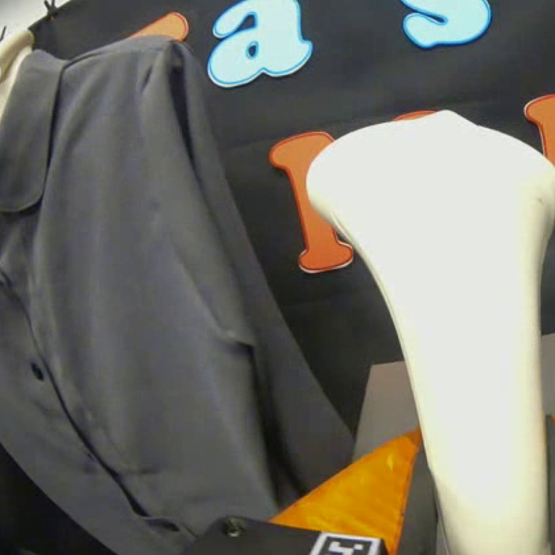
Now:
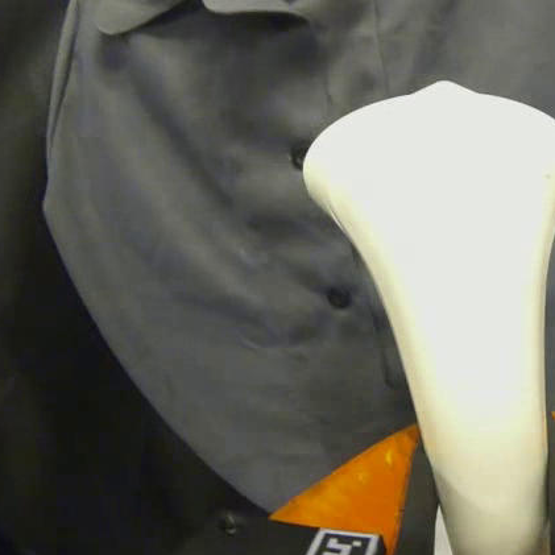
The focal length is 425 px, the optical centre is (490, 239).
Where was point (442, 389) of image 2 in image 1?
moved
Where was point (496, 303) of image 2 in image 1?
moved
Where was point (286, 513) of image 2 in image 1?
on the gripper
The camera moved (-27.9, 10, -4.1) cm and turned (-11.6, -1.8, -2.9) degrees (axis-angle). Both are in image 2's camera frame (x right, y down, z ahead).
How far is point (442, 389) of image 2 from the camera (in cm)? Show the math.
Same point in image 1: it moved, so can't triangulate
Estimated depth ≈ 11.3 cm
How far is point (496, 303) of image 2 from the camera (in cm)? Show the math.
Same point in image 1: it moved, so can't triangulate
Estimated depth ≈ 11.7 cm
